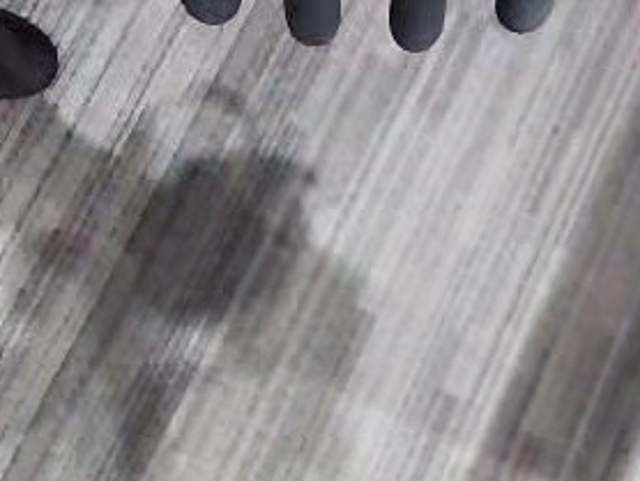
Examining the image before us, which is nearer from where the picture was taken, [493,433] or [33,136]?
[33,136]

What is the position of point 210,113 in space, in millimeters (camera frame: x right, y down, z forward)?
(-87, -104, 576)

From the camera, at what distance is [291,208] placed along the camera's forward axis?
0.597 meters

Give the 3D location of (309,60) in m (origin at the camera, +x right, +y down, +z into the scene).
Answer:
(-0.008, -0.153, 0.591)

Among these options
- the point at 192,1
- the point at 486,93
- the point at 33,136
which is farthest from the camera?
the point at 486,93

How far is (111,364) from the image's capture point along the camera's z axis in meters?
0.574

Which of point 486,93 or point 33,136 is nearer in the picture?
point 33,136

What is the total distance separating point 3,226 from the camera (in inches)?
21.61

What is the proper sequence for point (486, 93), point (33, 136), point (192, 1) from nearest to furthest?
1. point (192, 1)
2. point (33, 136)
3. point (486, 93)

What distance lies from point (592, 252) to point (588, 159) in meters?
0.091

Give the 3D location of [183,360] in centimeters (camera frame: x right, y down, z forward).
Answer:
(-10.8, 9.5, 58.7)

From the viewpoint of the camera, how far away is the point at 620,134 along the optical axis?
66.6 cm

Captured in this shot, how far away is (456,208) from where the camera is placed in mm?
633

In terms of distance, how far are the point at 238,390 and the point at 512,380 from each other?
256mm

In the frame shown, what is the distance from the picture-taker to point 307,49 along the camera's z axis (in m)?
0.590

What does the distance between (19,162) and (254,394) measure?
0.258 metres

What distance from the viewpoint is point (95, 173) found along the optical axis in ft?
1.837

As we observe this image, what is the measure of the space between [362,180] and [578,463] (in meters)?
0.357

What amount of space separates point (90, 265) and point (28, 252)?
0.146ft

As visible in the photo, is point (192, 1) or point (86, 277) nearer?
point (192, 1)

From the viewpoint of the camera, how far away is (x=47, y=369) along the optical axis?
56.4 centimetres

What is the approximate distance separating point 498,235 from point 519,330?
9.3 cm

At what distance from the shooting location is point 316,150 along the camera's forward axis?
598 millimetres
